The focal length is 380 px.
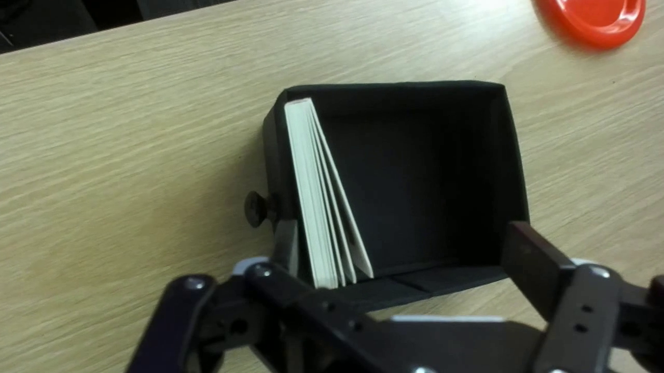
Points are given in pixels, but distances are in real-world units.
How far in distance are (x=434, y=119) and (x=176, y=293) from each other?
0.867 feet

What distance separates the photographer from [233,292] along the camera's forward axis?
0.372 feet

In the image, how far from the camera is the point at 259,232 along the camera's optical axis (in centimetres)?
27.4

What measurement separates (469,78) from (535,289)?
24.7cm

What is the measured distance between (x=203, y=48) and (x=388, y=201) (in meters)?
0.18

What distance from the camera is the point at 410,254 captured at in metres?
0.30

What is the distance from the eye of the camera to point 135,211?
0.25 metres

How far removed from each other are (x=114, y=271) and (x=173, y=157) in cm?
8.3

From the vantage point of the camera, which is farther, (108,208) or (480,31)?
(480,31)

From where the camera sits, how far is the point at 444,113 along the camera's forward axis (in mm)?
316

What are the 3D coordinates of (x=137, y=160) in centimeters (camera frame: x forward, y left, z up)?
(25.5, 13.0, 1.8)

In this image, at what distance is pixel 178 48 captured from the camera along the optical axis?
26.9cm

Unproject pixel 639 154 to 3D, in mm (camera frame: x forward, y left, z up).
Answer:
(391, -315, 35)

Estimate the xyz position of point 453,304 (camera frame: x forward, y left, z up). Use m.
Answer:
(0.314, -0.100, -0.096)

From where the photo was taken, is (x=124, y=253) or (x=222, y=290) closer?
(x=222, y=290)

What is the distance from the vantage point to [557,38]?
0.37 m

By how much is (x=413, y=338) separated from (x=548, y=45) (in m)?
0.39

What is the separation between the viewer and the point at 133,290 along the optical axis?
0.813 feet

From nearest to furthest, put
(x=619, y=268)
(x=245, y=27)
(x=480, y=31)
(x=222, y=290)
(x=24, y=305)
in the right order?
(x=222, y=290), (x=24, y=305), (x=245, y=27), (x=480, y=31), (x=619, y=268)

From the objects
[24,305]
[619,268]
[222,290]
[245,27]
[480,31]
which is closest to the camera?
[222,290]

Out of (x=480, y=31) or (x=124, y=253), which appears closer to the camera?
(x=124, y=253)

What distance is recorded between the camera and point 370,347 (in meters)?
0.08

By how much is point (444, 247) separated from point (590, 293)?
213 millimetres
